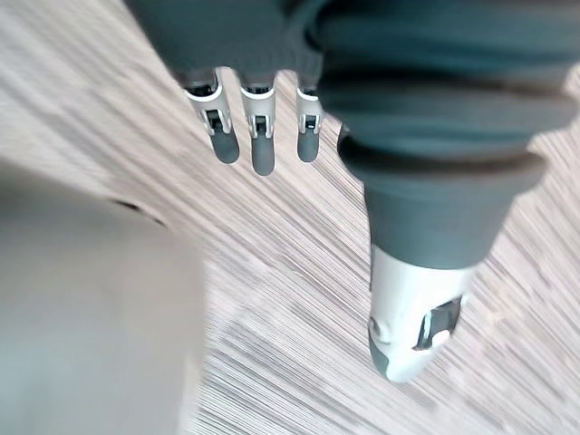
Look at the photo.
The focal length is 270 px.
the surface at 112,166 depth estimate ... 16.5 inches.
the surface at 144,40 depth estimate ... 18.0 inches.
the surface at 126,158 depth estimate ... 16.8 inches.
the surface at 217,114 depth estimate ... 5.1 inches.
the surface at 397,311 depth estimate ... 4.0 inches.
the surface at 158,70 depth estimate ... 18.1 inches.
